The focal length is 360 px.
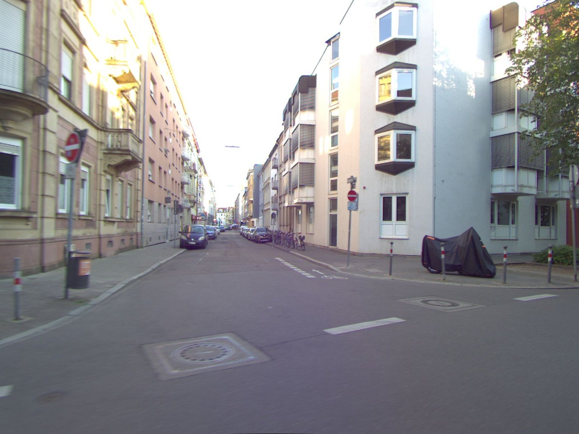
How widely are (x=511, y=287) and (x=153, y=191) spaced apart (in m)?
22.8

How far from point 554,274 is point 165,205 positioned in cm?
2772

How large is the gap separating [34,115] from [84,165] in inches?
161

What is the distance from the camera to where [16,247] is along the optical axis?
8.83m

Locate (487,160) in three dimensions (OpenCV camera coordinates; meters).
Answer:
(10.59, -2.90, 19.58)

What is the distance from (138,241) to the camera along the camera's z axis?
21.0 m

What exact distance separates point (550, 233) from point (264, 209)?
4259 cm

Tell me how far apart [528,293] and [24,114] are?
12.9m

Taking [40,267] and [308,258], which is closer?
[40,267]

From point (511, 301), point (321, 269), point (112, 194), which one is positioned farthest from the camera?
point (112, 194)

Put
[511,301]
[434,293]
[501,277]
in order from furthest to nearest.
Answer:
[501,277] > [434,293] > [511,301]

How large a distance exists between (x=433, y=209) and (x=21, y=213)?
52.6ft

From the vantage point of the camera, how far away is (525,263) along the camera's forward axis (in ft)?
51.0

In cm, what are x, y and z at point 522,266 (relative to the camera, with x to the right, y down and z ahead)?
(896, 185, 1411)

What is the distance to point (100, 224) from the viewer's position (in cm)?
1453

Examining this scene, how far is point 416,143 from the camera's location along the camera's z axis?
17.3 meters

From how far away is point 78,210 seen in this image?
1307 cm

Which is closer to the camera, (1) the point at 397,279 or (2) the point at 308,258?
(1) the point at 397,279

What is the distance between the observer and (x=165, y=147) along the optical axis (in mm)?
30008

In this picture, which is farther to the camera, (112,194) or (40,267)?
(112,194)

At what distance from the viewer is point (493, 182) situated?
762 inches

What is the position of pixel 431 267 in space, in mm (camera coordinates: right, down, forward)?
(4798, 1632, 12253)

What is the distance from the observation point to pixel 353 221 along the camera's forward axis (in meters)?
18.7
